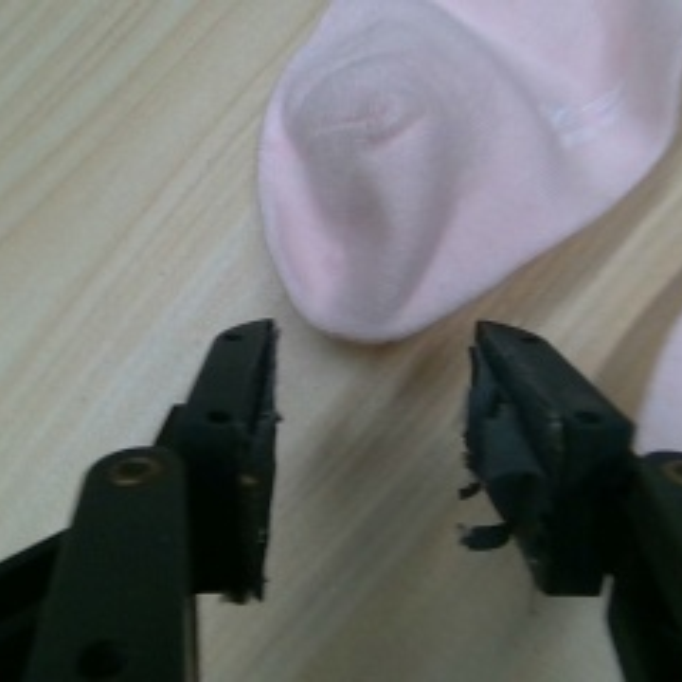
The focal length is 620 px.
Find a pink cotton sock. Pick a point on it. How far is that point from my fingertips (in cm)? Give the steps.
Where the fingertips would meet: at (373, 382), depth ≈ 11.4 cm
Pink cotton sock: at (473, 117), depth ≈ 11.2 cm
Ahead = object depth − fingertip depth = 11.2 − 11.4 = -0.2 cm
Right of the fingertips ≈ 1.8 cm
Down from the fingertips ≈ -4.8 cm
Total distance = √(ahead² + right² + down²) = √((-0.2)² + 1.8² + (-4.8)²) = 5.1 cm
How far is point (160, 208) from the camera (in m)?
0.14
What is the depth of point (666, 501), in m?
0.07
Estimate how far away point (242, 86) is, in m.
0.15
